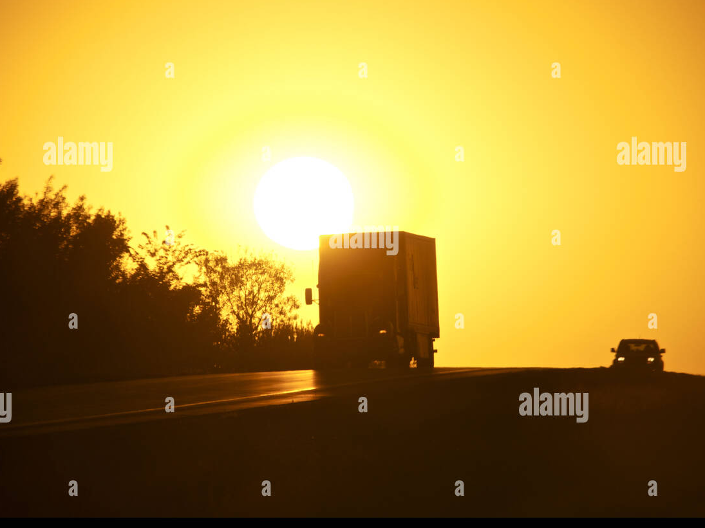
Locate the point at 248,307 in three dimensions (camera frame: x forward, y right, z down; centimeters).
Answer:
(7538, -745, 308)

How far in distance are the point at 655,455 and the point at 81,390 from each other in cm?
1284

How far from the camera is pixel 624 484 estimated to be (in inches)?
452

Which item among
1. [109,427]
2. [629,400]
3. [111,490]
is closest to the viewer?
[111,490]

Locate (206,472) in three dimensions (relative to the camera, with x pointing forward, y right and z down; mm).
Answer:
(10335, -1432, 2045)

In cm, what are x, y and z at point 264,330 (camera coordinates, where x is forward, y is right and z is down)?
(7261, -603, 461)

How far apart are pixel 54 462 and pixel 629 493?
19.1 feet

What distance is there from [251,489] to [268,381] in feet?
50.3

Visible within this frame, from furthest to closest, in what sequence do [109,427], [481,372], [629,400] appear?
[481,372], [629,400], [109,427]

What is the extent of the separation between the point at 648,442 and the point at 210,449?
6.55 m

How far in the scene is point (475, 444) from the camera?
1335 centimetres

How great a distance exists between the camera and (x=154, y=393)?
68.0 ft

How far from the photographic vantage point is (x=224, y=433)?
41.4 feet

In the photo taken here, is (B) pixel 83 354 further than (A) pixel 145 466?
Yes

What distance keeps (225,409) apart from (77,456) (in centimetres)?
579

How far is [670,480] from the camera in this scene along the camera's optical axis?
1190cm

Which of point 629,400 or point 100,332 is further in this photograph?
point 100,332

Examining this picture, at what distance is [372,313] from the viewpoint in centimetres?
3265

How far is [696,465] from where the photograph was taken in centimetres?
1303

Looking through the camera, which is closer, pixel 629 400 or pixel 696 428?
pixel 696 428

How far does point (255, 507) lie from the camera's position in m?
9.63

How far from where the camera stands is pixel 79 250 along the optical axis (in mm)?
43313

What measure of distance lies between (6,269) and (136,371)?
6977 mm
